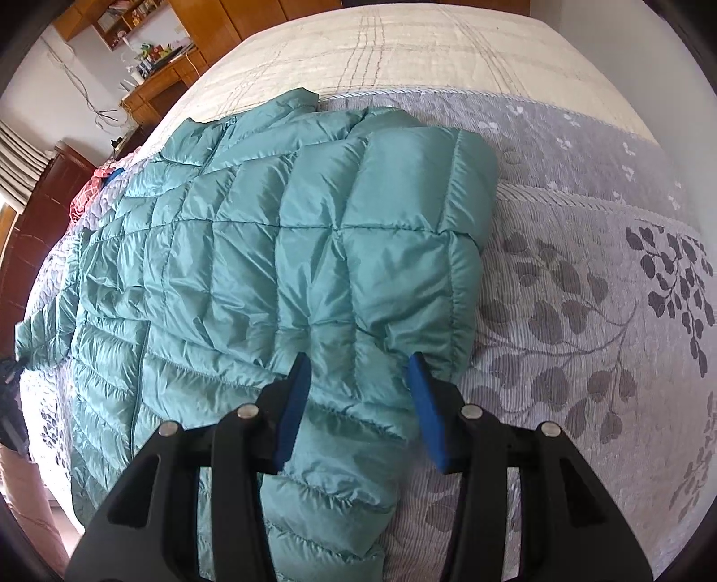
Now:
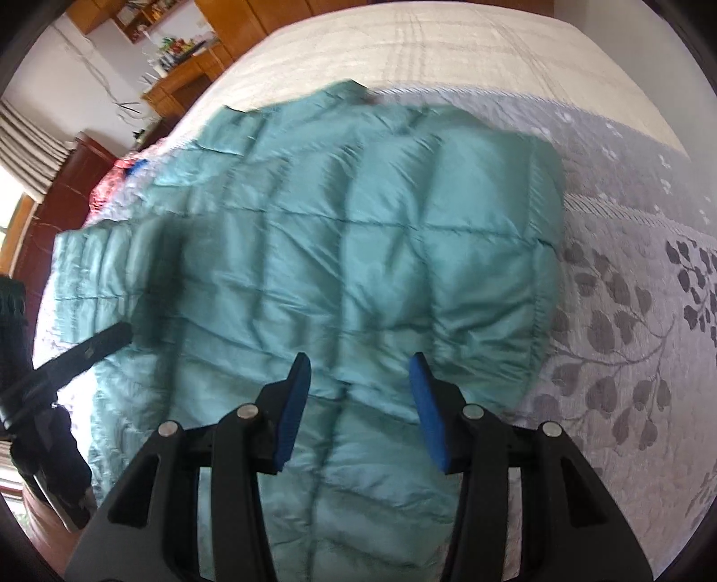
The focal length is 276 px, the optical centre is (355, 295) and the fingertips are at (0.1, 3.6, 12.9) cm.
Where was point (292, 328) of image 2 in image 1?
[234, 326]
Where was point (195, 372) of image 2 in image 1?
[156, 370]
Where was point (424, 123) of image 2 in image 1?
[360, 127]
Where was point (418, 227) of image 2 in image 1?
[338, 228]
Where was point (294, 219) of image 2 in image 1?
[234, 227]
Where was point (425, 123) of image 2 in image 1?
[360, 127]
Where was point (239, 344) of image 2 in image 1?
[192, 342]
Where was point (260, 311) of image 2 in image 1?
[209, 312]
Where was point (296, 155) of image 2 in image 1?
[242, 166]
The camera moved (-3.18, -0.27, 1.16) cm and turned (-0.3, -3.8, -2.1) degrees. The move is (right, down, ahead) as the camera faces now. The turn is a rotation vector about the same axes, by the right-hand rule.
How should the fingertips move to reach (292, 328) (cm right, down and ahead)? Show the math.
Match in image 1: (234, 326)
Lens distortion: too large to triangulate
Estimated depth: about 15.6 cm
Right of the camera = (x - centre x) * depth / focal length = (292 - 355) * 15.6 / 276 = -3.6 cm
Down from the camera = (y - centre y) * depth / focal length = (328 - 295) * 15.6 / 276 = 1.9 cm
Offset = (right, down, depth) - fingertips = (-3.6, 1.9, 15.6) - (0.1, 3.6, 12.9) = (-3.7, -1.7, 2.7) cm
If I closed now, would that point be between the fingertips? no
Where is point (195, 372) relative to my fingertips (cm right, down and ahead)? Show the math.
Match in image 1: (156, 370)
Lens distortion: too large to triangulate
Estimated depth: about 16.8 cm
Right of the camera: about -11.5 cm
Down from the camera: about 5.5 cm
Offset = (right, down, depth) - fingertips = (-11.5, 5.5, 16.8) - (0.1, 3.6, 12.9) = (-11.6, 1.9, 3.9) cm
If I closed now, would that point be between the fingertips? no
